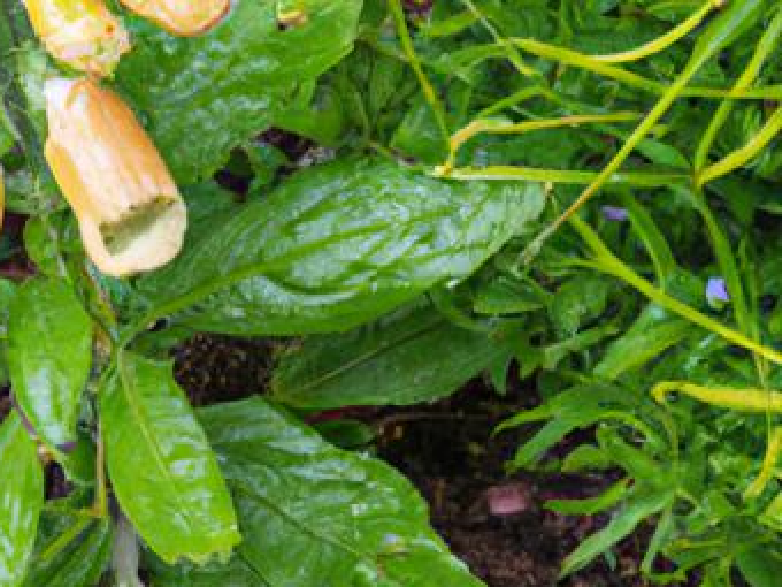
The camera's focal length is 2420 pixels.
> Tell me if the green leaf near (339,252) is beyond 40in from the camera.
No.
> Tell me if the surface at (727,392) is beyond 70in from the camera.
No.
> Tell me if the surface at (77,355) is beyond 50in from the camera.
No.
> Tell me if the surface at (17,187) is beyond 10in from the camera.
Yes.
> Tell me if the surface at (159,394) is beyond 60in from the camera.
No.
